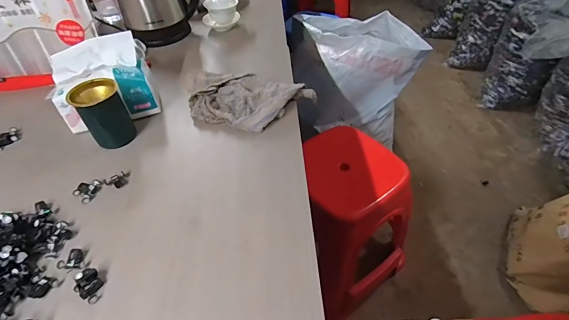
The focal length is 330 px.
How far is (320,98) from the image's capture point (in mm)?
1112

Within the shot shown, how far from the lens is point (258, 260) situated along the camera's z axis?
1.382 feet

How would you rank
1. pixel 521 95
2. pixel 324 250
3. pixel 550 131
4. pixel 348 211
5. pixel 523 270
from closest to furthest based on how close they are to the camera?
pixel 348 211 < pixel 324 250 < pixel 523 270 < pixel 550 131 < pixel 521 95

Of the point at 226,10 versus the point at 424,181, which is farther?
the point at 424,181

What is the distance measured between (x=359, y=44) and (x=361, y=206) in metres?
0.512

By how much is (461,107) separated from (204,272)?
1677 millimetres

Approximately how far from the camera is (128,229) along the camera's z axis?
0.457 metres

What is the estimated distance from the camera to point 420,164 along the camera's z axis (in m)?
1.509

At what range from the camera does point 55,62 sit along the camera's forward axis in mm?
607

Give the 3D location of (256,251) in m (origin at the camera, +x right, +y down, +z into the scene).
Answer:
(-0.037, 0.121, 0.430)

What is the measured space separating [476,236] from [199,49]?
3.775ft

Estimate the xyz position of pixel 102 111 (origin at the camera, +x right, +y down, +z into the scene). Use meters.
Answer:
(-0.301, -0.080, 0.540)

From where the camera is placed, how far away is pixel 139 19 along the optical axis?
0.809 meters

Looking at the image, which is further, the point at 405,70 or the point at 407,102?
the point at 407,102

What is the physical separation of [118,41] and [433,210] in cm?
119.9

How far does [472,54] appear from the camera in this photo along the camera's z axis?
73.59 inches

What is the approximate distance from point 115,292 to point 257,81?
16.52 inches

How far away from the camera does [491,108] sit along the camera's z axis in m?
1.690

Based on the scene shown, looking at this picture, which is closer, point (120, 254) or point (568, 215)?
point (120, 254)

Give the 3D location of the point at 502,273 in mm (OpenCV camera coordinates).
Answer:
(738, 382, 1100)

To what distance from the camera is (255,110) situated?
59.9 centimetres

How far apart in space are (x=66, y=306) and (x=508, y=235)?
1.319m

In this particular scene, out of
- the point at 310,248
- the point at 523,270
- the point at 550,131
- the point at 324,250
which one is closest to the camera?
the point at 310,248
